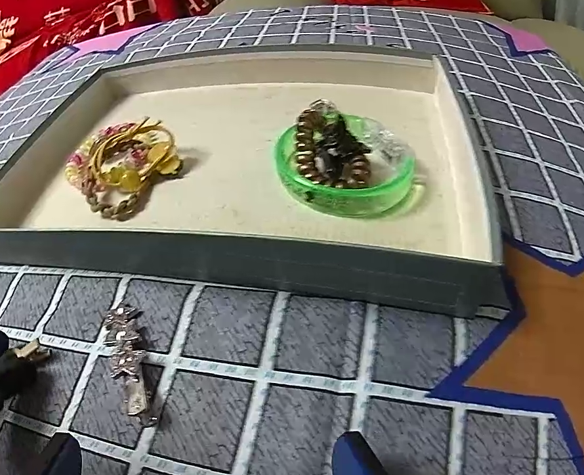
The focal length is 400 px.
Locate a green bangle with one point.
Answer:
(348, 201)

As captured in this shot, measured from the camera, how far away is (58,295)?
187 millimetres

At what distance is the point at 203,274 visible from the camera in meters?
0.18

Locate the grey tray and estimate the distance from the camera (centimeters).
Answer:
[228,267], 17.1 centimeters

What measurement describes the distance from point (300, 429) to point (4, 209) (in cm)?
24.0

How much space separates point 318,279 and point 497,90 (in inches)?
11.13

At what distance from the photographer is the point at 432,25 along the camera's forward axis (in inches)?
17.37

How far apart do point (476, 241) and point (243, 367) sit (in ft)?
0.39

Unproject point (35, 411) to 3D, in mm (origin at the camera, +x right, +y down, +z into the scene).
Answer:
(-114, 74, 141)

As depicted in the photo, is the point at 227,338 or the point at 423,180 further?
the point at 423,180

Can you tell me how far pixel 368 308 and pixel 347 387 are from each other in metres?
0.04

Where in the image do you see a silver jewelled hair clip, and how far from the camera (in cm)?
(132, 362), 15.2 cm

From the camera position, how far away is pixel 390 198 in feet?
0.66

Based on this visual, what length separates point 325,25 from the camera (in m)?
0.44

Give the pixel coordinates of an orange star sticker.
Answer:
(569,346)

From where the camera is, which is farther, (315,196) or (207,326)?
(315,196)

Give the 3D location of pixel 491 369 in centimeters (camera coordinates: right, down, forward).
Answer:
(8.4, 4.8, 14.6)

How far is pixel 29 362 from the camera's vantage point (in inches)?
5.90

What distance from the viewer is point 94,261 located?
0.611 feet

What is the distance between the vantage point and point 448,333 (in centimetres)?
15.8
